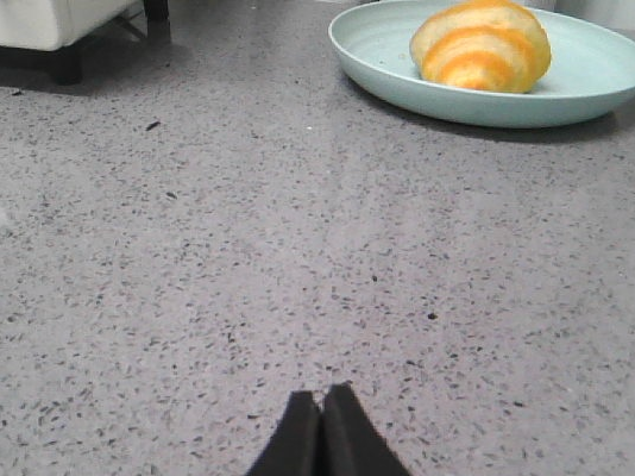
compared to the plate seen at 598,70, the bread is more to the left in this shot.
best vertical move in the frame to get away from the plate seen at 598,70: down
